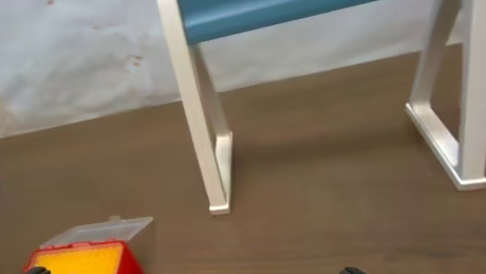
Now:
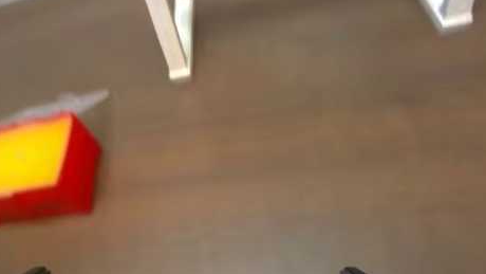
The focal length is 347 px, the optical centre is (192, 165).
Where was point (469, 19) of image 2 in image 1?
[484, 180]
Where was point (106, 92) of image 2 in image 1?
[151, 218]
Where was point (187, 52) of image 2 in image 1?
[226, 188]
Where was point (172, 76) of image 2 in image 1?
[212, 209]
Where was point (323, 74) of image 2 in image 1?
[352, 220]
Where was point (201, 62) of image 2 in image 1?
[238, 197]
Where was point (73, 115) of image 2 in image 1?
[123, 244]
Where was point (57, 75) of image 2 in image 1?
[108, 195]
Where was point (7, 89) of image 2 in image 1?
[62, 204]
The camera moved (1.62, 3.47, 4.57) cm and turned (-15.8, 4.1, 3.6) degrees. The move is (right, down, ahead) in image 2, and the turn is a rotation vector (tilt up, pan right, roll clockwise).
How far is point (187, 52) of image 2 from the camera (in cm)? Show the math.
In image 1: (226, 188)
Lens distortion: small
With the camera's turn undone = (226, 188) rotated by (15.8, -4.1, -3.6) degrees = (200, 90)
Parallax in y = 90 − 52 = 38 px
Pixels from centre = 90 − 165 = -75 px
Depth = (focal length × move down − pixels from centre × move ahead) / parallax = (347 × 3.47 − (-75) × 4.57) / 38 = (1204.09 − (-342.75)) / 38 = 1546.84 / 38 = 40.7 cm
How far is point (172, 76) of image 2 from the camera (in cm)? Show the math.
In image 1: (212, 209)
Lens distortion: small
With the camera's turn undone = (212, 209) rotated by (15.8, -4.1, -3.6) degrees = (187, 112)
Parallax in y = 112 − 76 = 36 px
Pixels from centre = 112 − 165 = -53 px
Depth = (focal length × move down − pixels from centre × move ahead) / parallax = (347 × 3.47 − (-53) × 4.57) / 36 = (1204.09 − (-242.21)) / 36 = 1446.3 / 36 = 40.2 cm
